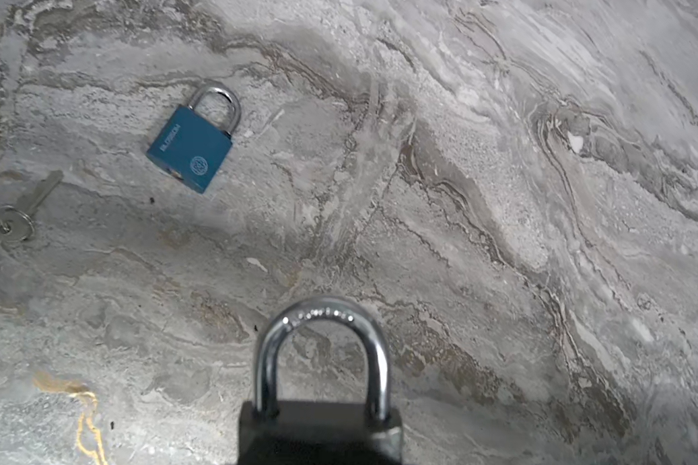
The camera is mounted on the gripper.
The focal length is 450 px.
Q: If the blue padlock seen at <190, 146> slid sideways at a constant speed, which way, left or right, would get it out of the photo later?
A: right
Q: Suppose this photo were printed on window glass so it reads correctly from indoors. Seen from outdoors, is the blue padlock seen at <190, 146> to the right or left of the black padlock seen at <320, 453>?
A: right
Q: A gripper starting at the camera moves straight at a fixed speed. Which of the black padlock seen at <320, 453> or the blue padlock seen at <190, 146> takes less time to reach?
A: the black padlock
